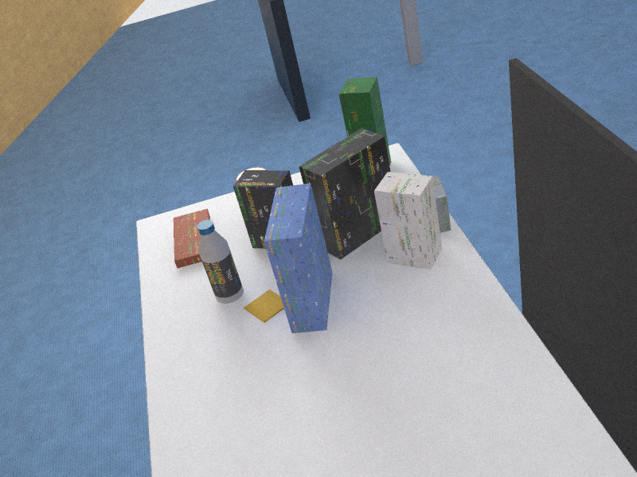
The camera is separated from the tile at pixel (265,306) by 142 cm.
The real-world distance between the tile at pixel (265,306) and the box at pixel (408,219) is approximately 32 cm.
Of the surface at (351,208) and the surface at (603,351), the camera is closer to the surface at (351,208).
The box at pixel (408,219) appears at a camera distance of 136 cm.
